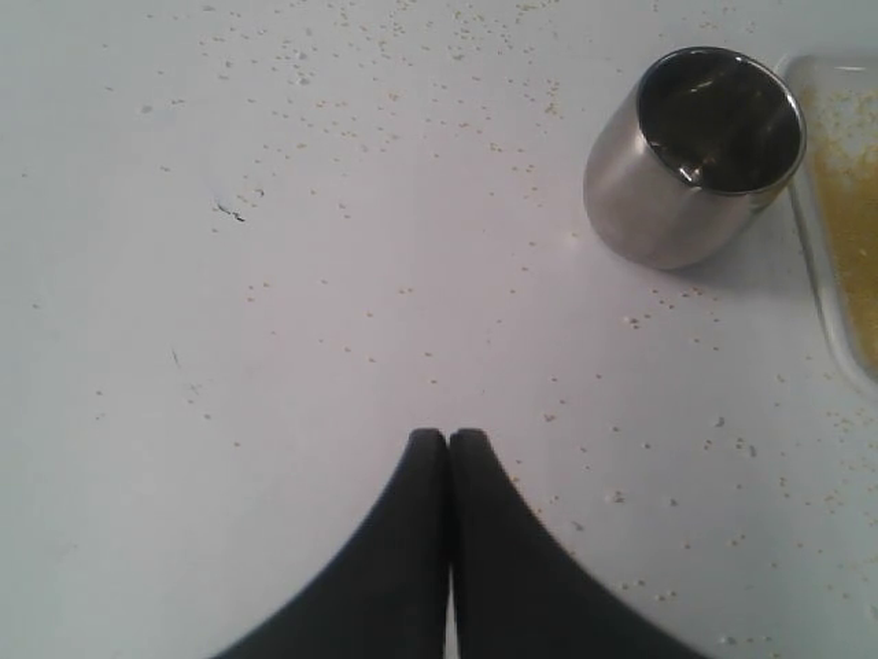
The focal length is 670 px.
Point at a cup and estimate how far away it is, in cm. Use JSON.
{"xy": [696, 154], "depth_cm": 29.9}
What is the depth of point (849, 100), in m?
0.355
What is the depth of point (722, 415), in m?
0.287
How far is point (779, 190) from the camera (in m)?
0.252
